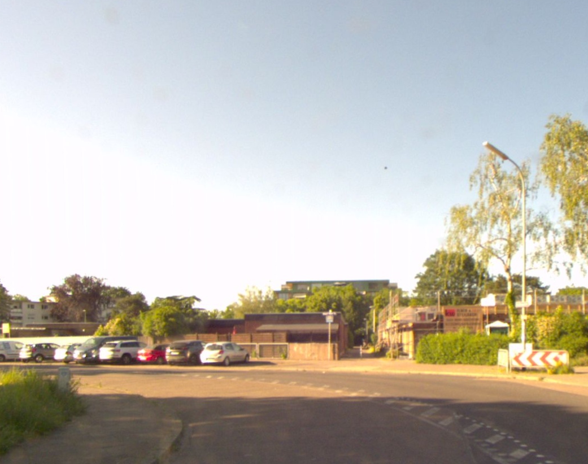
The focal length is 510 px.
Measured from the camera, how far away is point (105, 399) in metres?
13.8

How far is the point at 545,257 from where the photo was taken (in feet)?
78.6

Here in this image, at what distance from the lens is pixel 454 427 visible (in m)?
8.44

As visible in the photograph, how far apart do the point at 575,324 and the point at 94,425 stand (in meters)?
21.5

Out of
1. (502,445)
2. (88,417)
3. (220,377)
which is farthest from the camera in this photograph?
(220,377)

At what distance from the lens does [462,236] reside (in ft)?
83.6

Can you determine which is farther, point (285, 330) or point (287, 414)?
point (285, 330)

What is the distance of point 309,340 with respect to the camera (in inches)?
1466

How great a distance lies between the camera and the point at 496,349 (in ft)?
79.5

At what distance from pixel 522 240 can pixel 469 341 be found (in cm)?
587

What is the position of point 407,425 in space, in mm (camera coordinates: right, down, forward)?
(2073, 3460, 8684)

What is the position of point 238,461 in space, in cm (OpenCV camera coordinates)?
(-79, 321, 681)

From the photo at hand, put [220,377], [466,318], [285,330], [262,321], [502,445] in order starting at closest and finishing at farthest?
[502,445] < [220,377] < [466,318] < [285,330] < [262,321]

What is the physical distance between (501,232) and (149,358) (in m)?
22.9

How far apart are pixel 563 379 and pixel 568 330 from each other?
7.69 metres

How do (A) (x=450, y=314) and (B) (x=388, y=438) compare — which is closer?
(B) (x=388, y=438)

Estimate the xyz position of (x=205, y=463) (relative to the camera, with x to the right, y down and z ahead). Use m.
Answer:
(-1.24, 3.24, 6.85)

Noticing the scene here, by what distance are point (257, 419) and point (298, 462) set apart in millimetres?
3699

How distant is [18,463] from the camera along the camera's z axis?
657 cm

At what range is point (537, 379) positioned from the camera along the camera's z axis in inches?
670

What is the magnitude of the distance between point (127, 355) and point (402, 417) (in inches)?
1131

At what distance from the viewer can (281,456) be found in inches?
274

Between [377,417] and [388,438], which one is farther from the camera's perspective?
[377,417]
